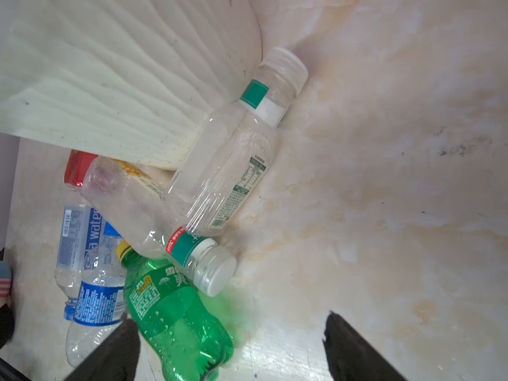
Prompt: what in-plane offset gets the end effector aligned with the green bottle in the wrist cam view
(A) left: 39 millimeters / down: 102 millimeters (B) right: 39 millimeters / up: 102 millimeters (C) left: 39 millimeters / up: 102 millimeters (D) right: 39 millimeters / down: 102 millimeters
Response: (A)

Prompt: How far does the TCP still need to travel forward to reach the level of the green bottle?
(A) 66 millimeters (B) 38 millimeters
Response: (A)

